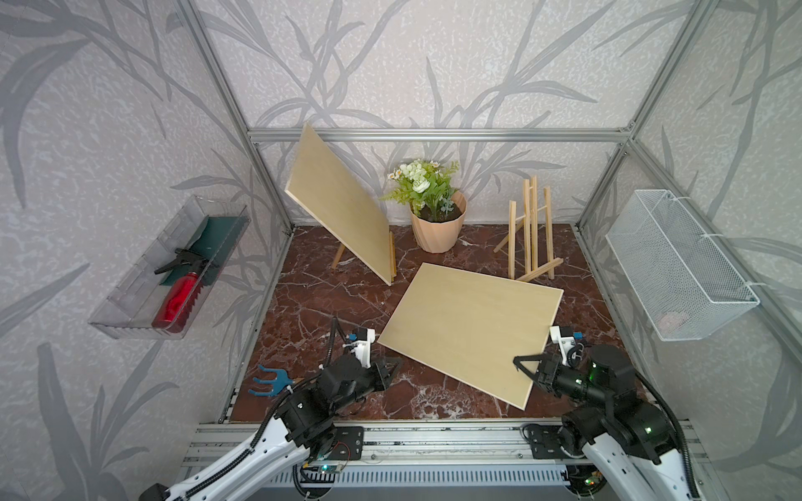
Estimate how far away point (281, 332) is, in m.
0.941
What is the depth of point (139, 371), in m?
0.622
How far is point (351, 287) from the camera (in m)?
1.048
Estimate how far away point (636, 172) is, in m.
0.971
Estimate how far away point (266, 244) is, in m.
1.125
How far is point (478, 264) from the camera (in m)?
1.111
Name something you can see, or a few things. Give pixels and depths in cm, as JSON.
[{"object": "aluminium base rail", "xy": [398, 461], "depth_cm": 73.3}, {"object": "pink flower pot", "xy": [431, 237], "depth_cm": 104.0}, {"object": "white wire mesh basket", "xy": [695, 292], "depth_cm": 61.7}, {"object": "green dustpan", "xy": [212, 246], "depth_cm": 72.6}, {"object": "green artificial plant", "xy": [429, 186], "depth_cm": 93.3}, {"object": "pink item in basket", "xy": [668, 322], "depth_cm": 72.7}]
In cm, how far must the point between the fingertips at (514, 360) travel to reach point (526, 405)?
9.3
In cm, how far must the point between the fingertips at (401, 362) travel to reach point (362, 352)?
11.2
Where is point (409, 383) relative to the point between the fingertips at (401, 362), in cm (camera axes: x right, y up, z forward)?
1.8, -8.7, 7.5
